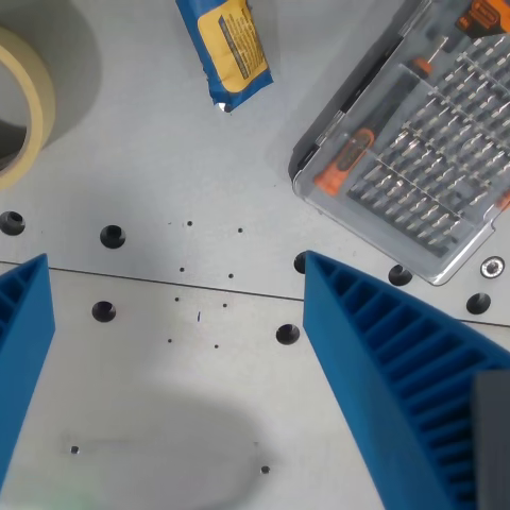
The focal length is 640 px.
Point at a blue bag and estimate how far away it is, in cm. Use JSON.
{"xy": [227, 51], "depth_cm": 37.5}
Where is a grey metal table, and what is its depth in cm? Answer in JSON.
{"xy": [179, 191], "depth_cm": 44.0}
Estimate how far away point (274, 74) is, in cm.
40.8
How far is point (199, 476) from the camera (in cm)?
54.0
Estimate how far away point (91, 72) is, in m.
0.406
